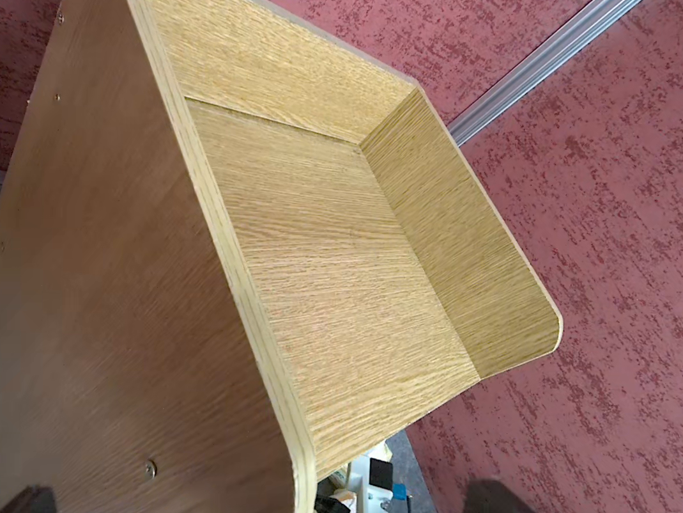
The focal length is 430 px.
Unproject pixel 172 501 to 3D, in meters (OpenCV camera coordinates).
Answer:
(-0.067, 0.090, 0.158)

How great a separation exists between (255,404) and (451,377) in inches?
10.90

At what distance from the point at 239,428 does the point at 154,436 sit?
0.189 feet

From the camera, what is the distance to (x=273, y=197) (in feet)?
1.043

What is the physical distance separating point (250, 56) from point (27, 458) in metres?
0.311

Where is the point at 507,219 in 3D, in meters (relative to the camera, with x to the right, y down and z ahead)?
(0.278, -0.059, 0.820)

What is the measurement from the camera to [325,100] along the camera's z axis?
0.380 metres

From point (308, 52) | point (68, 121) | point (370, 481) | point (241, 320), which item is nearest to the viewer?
point (241, 320)

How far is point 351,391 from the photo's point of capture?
27.8cm

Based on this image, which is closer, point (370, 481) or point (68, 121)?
point (68, 121)

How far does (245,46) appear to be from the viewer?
11.14 inches

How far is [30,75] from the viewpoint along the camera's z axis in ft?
1.381

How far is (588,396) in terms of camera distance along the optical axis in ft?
2.402

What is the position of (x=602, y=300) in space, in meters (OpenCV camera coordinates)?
(0.379, 0.062, 0.731)

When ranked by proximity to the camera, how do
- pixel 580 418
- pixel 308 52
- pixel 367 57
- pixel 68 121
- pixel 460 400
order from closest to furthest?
pixel 68 121, pixel 308 52, pixel 367 57, pixel 580 418, pixel 460 400

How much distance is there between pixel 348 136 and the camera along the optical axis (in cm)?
44.5

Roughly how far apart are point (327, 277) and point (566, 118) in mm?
625

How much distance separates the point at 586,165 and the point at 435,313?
19.16 inches

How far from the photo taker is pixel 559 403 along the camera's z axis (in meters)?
0.754

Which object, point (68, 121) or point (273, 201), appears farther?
point (273, 201)

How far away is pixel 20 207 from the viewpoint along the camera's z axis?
259 mm

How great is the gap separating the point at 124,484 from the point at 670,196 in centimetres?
76.6

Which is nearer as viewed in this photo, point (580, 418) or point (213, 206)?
point (213, 206)
